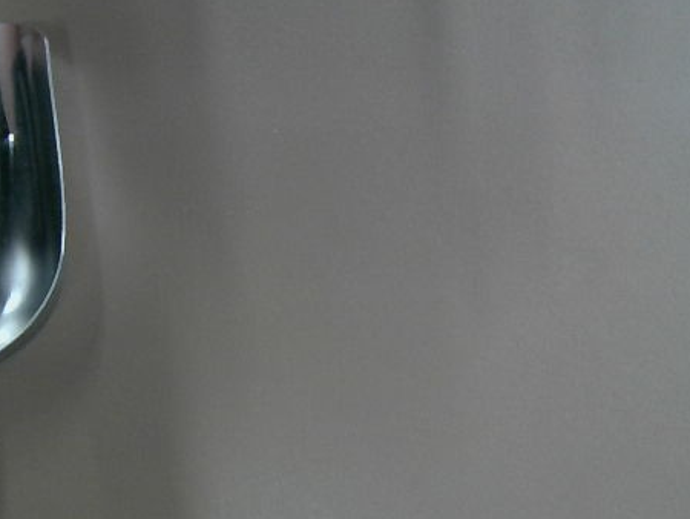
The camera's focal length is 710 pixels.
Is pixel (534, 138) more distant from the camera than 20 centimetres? yes
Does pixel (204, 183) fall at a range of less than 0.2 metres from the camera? no
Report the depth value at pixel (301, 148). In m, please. 0.306 metres
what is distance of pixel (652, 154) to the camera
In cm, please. 31.2 centimetres
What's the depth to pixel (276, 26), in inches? 12.0 inches
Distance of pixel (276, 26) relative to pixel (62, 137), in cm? 10.2 centimetres
